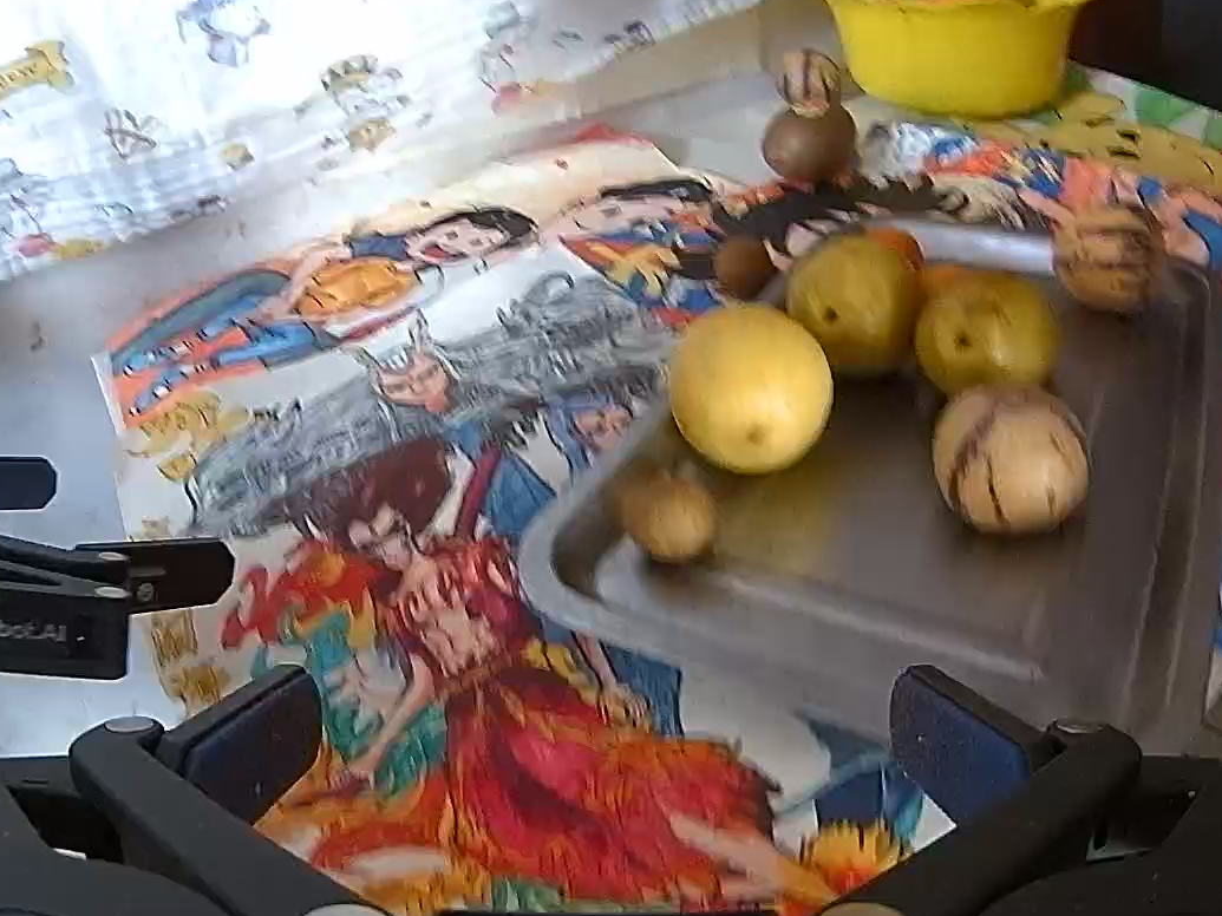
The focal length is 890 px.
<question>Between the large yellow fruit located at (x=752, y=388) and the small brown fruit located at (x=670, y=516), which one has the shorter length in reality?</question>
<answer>the small brown fruit</answer>
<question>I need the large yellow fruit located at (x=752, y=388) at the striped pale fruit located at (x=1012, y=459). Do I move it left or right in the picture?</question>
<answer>right</answer>
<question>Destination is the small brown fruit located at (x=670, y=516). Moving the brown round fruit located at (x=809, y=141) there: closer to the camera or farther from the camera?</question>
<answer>closer</answer>
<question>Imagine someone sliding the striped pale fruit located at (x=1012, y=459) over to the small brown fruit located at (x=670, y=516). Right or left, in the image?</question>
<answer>left</answer>
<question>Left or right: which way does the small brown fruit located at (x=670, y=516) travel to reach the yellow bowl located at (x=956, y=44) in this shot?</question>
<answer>right</answer>
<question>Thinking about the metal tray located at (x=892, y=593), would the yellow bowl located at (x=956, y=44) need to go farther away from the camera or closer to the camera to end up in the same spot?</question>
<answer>closer</answer>
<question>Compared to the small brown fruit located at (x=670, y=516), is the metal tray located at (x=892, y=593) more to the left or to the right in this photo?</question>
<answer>right</answer>
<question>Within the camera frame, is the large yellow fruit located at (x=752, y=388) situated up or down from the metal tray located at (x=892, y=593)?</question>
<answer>up</answer>
